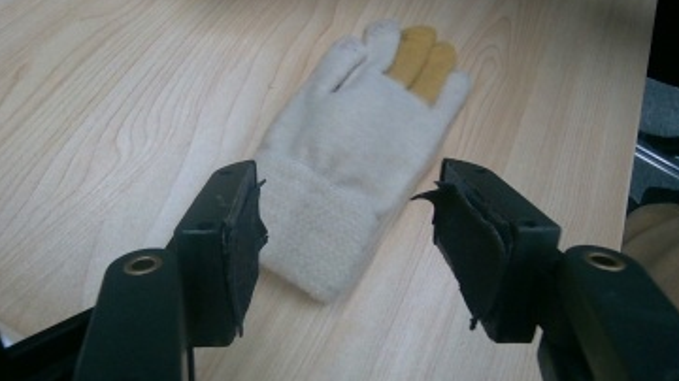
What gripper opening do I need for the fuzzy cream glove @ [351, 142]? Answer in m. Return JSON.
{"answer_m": 0.086}

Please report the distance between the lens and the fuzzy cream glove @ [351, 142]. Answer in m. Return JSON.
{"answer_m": 0.238}

